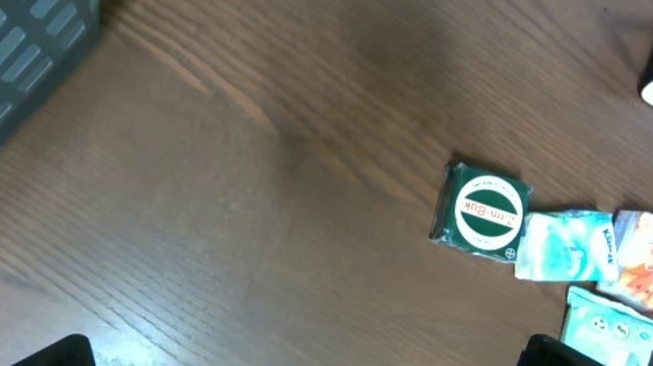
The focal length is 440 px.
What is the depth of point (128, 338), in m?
0.310
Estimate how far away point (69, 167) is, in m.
0.314
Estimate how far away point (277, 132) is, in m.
0.338
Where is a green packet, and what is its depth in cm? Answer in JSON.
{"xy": [482, 205], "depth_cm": 33.0}
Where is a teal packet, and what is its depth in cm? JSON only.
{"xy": [608, 332], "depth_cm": 34.5}
